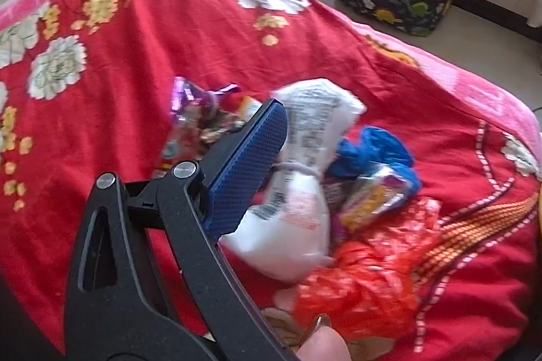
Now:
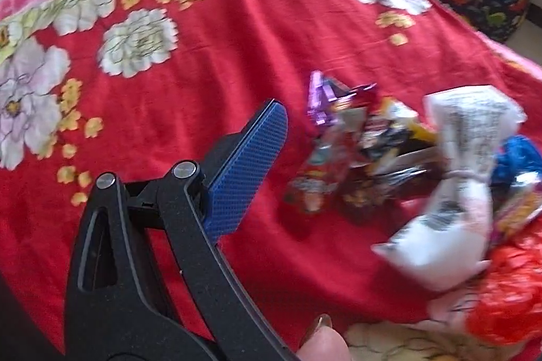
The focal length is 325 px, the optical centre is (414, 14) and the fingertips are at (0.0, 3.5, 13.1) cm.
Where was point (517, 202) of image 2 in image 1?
[363, 196]
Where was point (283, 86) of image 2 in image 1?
[160, 93]
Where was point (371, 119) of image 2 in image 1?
[224, 117]
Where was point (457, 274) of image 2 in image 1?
[283, 264]
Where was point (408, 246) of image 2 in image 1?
[240, 234]
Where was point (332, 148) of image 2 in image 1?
[178, 143]
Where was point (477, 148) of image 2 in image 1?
[304, 140]
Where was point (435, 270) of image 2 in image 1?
[259, 258]
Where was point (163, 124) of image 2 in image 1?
[73, 136]
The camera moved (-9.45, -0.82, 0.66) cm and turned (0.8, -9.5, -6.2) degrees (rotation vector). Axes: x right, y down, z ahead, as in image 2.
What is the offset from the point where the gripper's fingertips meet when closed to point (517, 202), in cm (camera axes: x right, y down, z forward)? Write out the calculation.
Match in image 1: (363, 196)
Lens distortion: too large to triangulate
Depth ~ 20.6 cm
Right of the camera ~ 7.8 cm
Down from the camera ~ 14.2 cm
From the fingertips = (right, down, depth) - fingertips = (7.8, 14.2, 20.6) - (0.0, 3.5, 13.1) = (7.8, 10.7, 7.5) cm
Between the fingers? no
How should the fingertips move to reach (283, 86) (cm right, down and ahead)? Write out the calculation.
Match in image 1: (160, 93)
Lens distortion: too large to triangulate
Depth ~ 26.3 cm
Right of the camera ~ -11.4 cm
Down from the camera ~ 6.2 cm
From the fingertips = (right, down, depth) - fingertips = (-11.4, 6.2, 26.3) - (0.0, 3.5, 13.1) = (-11.4, 2.7, 13.2) cm
Between the fingers? no
